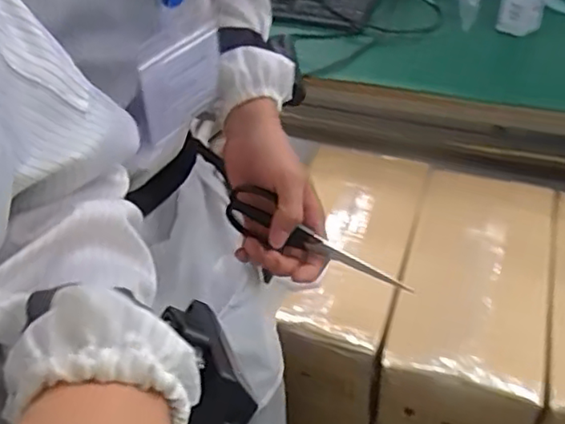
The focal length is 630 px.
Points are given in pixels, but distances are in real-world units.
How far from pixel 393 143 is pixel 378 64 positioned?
0.664ft

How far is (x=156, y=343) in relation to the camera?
255 millimetres

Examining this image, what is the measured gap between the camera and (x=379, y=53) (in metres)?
1.173

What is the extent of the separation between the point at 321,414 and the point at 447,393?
0.265 m

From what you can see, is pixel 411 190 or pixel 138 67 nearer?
pixel 138 67

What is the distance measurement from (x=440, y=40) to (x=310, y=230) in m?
0.823

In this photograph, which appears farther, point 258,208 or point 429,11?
point 429,11

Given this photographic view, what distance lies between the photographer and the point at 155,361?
0.248m

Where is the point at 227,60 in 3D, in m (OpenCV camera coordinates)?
(-0.050, -0.136, 0.565)

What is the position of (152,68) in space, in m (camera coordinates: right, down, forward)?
(-0.099, -0.109, 0.475)

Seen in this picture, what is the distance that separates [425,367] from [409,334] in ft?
0.262

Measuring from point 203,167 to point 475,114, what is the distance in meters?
0.633

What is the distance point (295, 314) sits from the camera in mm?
885

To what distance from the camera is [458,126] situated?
3.783ft

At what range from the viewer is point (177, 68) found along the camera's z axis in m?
0.501

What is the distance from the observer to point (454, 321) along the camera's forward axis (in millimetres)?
923

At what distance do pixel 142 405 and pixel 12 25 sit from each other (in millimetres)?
193

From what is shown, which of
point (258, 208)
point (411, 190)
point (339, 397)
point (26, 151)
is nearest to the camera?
point (26, 151)

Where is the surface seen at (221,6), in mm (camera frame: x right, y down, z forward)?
(-57, -193, 590)

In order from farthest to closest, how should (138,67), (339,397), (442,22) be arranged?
1. (442,22)
2. (339,397)
3. (138,67)

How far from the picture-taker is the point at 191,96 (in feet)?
1.720

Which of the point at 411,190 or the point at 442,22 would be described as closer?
the point at 411,190

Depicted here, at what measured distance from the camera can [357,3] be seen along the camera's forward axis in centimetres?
128.9
